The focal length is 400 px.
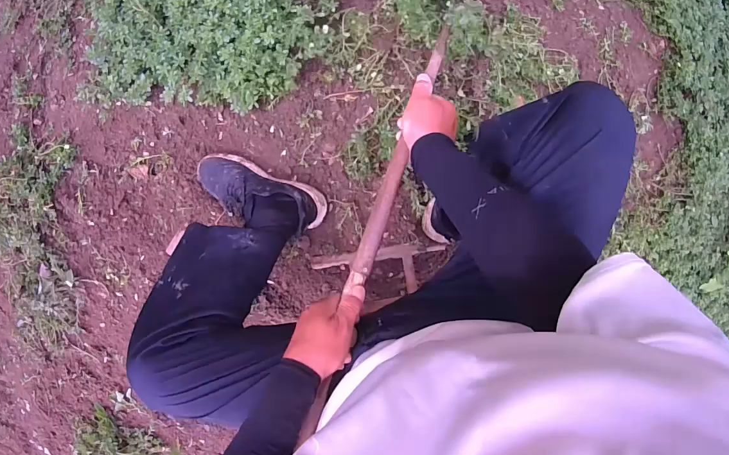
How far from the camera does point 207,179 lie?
0.742m

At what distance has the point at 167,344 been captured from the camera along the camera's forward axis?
1.481 feet

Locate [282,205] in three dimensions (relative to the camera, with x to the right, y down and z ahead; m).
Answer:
(-0.147, -0.041, 0.699)

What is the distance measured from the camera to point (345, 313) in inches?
16.93

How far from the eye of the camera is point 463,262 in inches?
18.28

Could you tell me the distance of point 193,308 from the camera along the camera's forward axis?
1.685 feet

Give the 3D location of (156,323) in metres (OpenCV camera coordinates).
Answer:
(-0.296, 0.131, 0.492)

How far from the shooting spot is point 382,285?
84.6cm

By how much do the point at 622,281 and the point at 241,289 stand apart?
508 mm

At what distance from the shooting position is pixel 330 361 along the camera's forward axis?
15.53 inches

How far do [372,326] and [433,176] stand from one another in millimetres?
194

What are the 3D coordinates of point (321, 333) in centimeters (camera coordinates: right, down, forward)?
(-4.5, 11.2, 40.4)

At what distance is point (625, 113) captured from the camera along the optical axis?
0.379 meters

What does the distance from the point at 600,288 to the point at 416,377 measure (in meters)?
0.149

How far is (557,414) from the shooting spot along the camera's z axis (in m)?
0.161

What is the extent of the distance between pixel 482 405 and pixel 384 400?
3.32 inches
